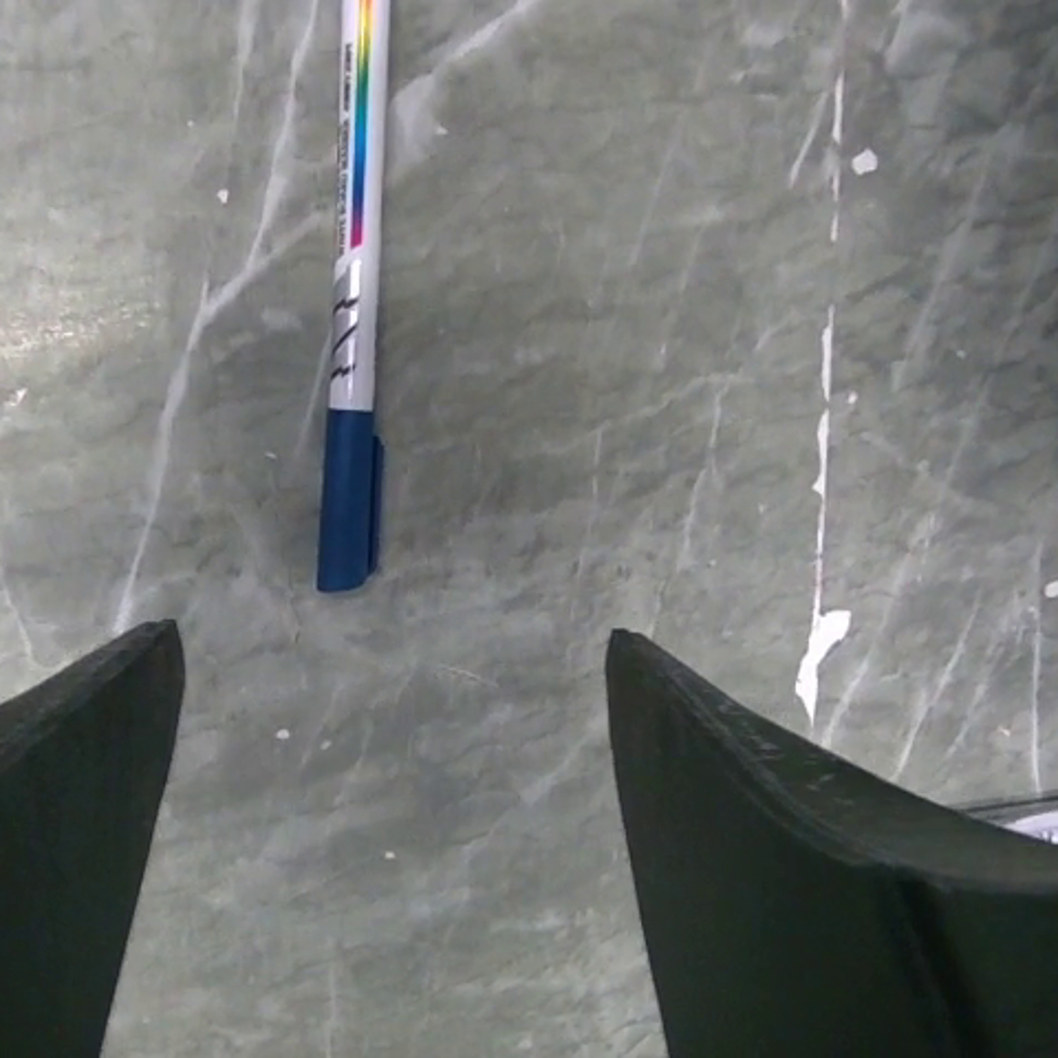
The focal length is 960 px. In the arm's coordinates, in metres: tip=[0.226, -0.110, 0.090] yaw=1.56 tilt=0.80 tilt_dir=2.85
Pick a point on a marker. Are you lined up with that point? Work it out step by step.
Marker: at (353, 446)
Going straight down, the gripper lands at: (315, 567)
Gap right in the image ≈ 0.009 m
Gap up in the image ≈ 0.028 m
Image right, in the arm's axes = (cos(yaw), sin(yaw)) = (cos(1.56), sin(1.56)) = (0.011, 1.000)
Image up, in the arm's axes = (-sin(yaw), cos(yaw)) = (-1.000, 0.011)
Move = gap right · image right + gap up · image up = 0.009 · (0.011, 1.000) + 0.028 · (-1.000, 0.011) = (-0.028, 0.009) m
New position = tip + move = (0.226, -0.110) + (-0.028, 0.009) = (0.198, -0.101) m
Length of the move = √((-0.028)² + 0.009²) = 0.029 m
Lined up (within 0.02 m)? 0.029 ≥ 0.02, so no
